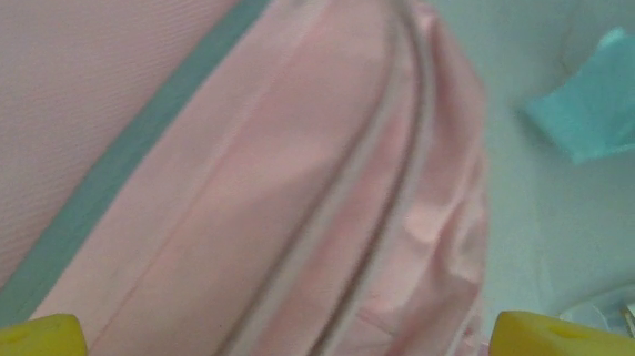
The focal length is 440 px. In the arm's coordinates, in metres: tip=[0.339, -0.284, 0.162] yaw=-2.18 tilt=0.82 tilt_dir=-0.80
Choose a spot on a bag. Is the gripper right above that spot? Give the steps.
Bag: at (255, 229)
Going straight down, the gripper lands at: (266, 335)
Offset right in the picture ≈ -0.003 m
Offset up in the picture ≈ 0.029 m
Picture right, in the arm's axes = (cos(yaw), sin(yaw)) = (cos(-2.18), sin(-2.18)) = (-0.572, -0.820)
Picture up, in the arm's axes = (-sin(yaw), cos(yaw)) = (0.820, -0.572)
Move = offset right × picture right + offset up × picture up = -0.003 × (-0.572, -0.820) + 0.029 × (0.820, -0.572) = (0.025, -0.014) m
Goal = tip + move = (0.339, -0.284) + (0.025, -0.014) = (0.364, -0.298) m
Length of the move = √(0.025² + (-0.014)²) = 0.029 m
Lined up (within 0.02 m)? 0.029 ≥ 0.02, so no
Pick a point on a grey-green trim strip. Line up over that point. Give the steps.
Grey-green trim strip: at (51, 254)
Going straight down, the gripper lands at: (266, 335)
Offset right in the picture ≈ -0.057 m
Offset up in the picture ≈ 0.021 m
Picture right, in the arm's axes = (cos(yaw), sin(yaw)) = (cos(-2.18), sin(-2.18)) = (-0.572, -0.820)
Picture up, in the arm's axes = (-sin(yaw), cos(yaw)) = (0.820, -0.572)
Move = offset right × picture right + offset up × picture up = -0.057 × (-0.572, -0.820) + 0.021 × (0.820, -0.572) = (0.050, 0.035) m
Goal = tip + move = (0.339, -0.284) + (0.050, 0.035) = (0.389, -0.249) m
Length of the move = √(0.050² + 0.035²) = 0.061 m
Lined up already (within 0.02 m)? 0.061 ≥ 0.02, so no
